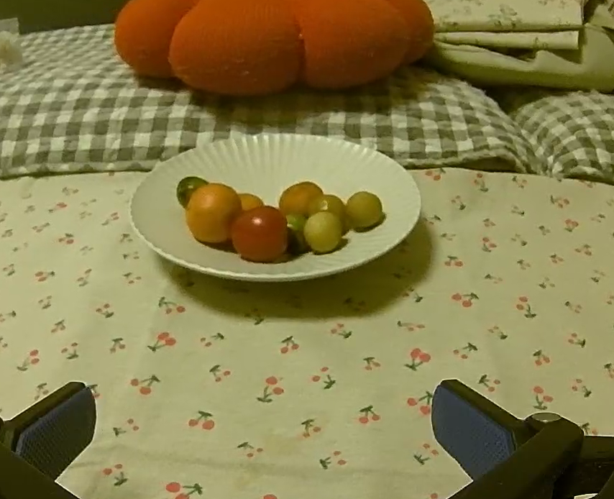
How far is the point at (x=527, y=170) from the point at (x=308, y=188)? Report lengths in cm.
22.4

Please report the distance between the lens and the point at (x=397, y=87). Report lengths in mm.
554

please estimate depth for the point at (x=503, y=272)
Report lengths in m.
0.373

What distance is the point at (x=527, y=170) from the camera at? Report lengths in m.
0.479

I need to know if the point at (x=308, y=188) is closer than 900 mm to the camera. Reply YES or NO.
YES

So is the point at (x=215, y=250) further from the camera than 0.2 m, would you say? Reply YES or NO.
YES

